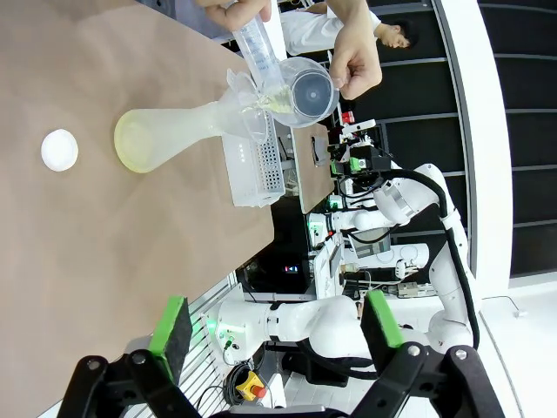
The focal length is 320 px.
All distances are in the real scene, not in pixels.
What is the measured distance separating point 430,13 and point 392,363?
5.410 metres

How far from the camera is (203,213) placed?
2.119 feet

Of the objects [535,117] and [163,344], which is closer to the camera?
[163,344]

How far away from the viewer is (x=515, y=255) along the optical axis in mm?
3963

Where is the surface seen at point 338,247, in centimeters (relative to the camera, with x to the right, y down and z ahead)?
(48.1, 25.5, 246.6)

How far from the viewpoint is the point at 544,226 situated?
12.161 ft

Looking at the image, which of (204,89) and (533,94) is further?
(533,94)

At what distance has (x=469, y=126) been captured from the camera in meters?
3.807

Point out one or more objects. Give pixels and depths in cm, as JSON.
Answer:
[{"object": "flask", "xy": [165, 140], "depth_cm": 40.5}]

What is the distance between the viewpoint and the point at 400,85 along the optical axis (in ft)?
13.687

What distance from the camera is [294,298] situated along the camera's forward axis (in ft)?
6.653

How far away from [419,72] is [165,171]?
15.296 ft

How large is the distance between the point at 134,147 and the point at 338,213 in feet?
5.251

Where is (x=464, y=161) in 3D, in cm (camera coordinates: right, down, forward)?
(276.5, -80.0, 406.0)

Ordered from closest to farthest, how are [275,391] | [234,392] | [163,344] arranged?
[163,344] → [234,392] → [275,391]

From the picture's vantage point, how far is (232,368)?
933mm

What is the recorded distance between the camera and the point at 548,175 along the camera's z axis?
352.6cm

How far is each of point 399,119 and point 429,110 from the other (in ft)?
1.645
